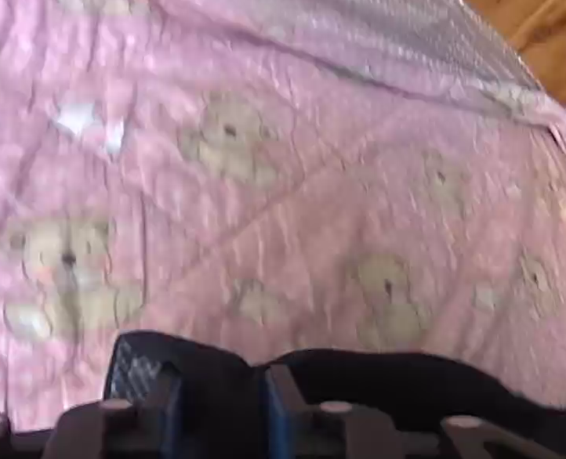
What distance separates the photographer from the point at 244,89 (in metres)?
0.339

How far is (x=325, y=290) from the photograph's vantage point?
30.1cm

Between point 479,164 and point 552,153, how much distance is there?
0.535 ft

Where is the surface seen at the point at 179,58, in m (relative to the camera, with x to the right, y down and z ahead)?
(-0.057, -0.098, 0.322)

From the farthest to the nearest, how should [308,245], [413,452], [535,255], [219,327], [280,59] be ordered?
[535,255], [280,59], [308,245], [219,327], [413,452]

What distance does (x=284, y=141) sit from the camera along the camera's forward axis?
0.340m

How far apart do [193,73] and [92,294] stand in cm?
15.1

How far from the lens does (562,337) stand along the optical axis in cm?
41.5

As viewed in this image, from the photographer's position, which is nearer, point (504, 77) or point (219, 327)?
point (219, 327)

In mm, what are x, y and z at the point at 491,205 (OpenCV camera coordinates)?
(164, -19, 439)

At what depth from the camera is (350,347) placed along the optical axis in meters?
0.291

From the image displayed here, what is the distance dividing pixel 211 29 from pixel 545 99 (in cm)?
37.1

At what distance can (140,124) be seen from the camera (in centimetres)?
28.8

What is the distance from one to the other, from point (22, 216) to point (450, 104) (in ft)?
1.163

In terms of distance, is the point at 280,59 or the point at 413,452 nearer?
the point at 413,452

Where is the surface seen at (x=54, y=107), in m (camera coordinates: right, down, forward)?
(-0.110, -0.060, 0.266)

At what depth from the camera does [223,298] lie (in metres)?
0.265

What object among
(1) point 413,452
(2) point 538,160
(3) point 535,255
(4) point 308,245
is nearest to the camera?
(1) point 413,452

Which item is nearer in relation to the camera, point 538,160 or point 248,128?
point 248,128

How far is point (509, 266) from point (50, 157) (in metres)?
0.320

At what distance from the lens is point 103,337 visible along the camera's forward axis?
0.734 feet

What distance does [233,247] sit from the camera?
0.283 meters

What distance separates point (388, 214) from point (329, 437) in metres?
0.273
